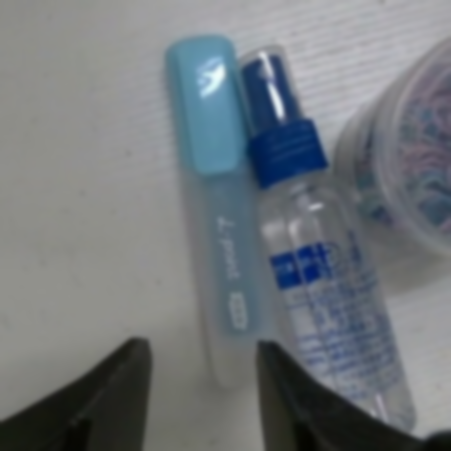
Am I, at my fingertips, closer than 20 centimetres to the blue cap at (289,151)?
Yes

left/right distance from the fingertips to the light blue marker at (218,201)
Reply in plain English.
Lining my fingers up with the light blue marker at (218,201) takes a sideways move of 0.5 centimetres to the right.

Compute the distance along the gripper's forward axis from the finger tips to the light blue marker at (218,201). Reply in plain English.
Depth-wise, along the approach, the light blue marker at (218,201) lies in front of the fingers by 4.4 centimetres.

